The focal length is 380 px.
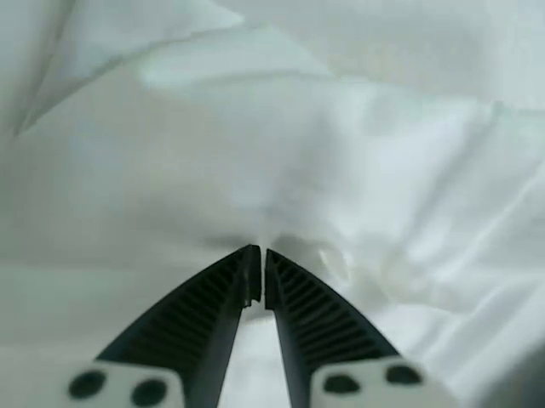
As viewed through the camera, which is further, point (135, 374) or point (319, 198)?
point (319, 198)

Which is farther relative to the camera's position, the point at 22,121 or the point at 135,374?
the point at 22,121

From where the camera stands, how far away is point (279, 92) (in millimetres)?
139

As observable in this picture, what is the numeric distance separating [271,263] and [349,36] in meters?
0.084

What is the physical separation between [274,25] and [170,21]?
3.6cm

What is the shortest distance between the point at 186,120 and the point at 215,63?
23 mm

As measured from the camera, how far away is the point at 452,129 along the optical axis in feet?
0.476

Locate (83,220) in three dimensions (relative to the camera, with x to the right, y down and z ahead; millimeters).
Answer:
(-75, 6, 147)

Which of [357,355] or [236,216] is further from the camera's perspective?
[236,216]

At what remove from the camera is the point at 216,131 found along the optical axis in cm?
14.1

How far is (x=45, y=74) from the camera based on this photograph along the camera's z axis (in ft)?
0.448

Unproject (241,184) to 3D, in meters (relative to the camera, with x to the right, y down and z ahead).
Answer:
(-0.015, -0.008, 0.148)

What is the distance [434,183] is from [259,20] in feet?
0.292

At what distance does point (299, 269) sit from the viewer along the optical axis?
0.119 meters

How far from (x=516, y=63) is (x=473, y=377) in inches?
5.41

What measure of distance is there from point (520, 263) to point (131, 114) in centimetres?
16.6

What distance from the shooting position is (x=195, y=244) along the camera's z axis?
0.153 m

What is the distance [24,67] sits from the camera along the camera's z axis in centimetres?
13.6

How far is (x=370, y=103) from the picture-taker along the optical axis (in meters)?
0.142

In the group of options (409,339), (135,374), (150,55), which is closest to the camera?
(135,374)

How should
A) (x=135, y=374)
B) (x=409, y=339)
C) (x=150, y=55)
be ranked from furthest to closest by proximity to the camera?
(x=409, y=339) → (x=150, y=55) → (x=135, y=374)

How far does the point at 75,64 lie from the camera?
135mm

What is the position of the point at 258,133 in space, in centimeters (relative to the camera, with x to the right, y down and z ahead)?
(-0.8, -2.6, 14.3)
